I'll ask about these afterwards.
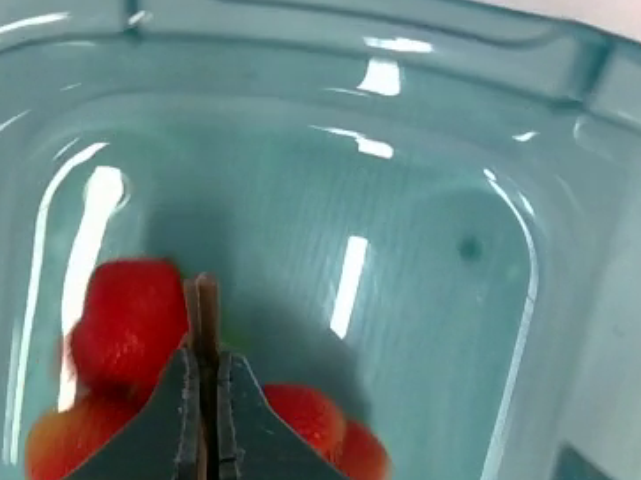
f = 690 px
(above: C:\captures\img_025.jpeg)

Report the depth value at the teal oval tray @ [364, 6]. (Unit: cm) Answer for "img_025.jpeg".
About 24.0 cm.
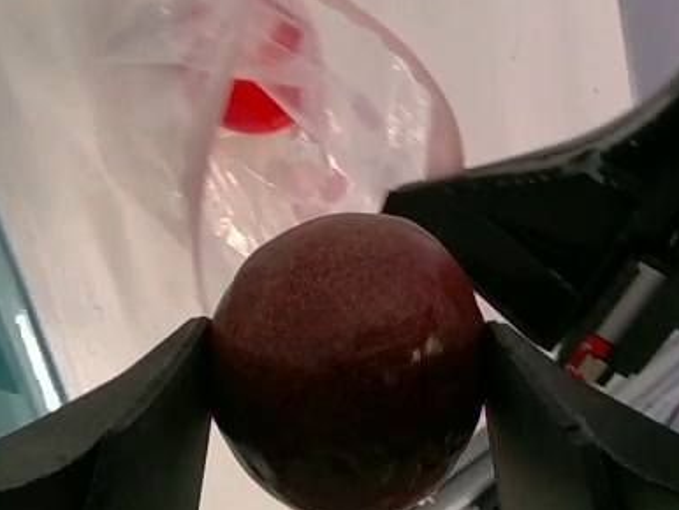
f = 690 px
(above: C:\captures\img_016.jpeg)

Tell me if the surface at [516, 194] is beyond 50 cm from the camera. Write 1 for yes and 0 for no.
0
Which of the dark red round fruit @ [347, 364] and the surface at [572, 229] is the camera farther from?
The surface at [572, 229].
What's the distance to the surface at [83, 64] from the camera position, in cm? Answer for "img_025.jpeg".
About 23.2 cm.
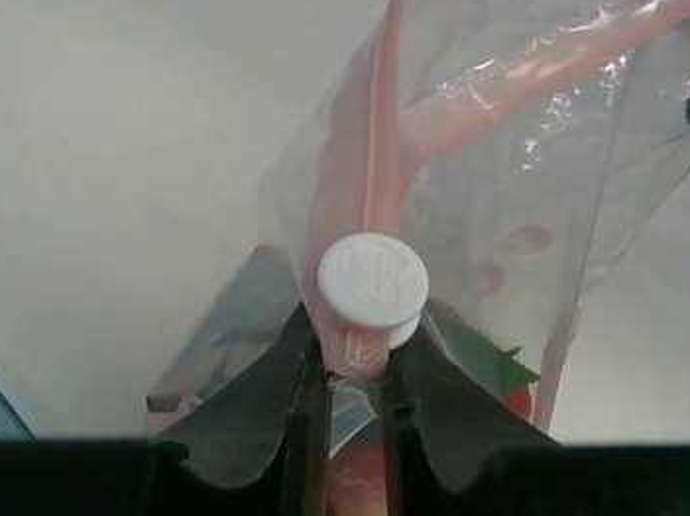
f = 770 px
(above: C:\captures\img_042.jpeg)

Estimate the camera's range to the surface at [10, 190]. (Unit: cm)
About 48.2 cm.
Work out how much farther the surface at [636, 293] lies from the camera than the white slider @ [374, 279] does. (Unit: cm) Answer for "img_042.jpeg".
About 42.6 cm.
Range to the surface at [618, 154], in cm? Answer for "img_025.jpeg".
About 26.1 cm.
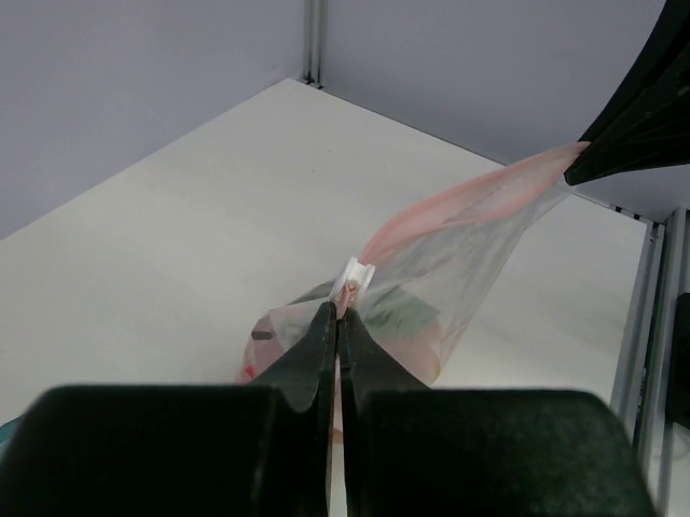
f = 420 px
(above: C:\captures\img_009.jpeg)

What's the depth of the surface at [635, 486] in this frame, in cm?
About 2.9 cm.
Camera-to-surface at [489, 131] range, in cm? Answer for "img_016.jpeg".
About 57.3 cm.
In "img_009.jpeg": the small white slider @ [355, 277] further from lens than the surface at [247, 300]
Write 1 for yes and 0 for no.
0
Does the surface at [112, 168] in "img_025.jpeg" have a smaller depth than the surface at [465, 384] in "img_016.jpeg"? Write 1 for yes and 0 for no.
0
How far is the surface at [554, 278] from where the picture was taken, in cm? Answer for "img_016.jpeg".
About 22.7 cm.
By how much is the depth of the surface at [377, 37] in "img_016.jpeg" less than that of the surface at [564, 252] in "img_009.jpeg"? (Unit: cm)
9.9 cm.
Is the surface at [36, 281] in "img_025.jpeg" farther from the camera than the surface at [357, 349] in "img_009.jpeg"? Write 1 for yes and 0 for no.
1
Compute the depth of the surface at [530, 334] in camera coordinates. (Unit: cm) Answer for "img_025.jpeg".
About 27.0 cm.
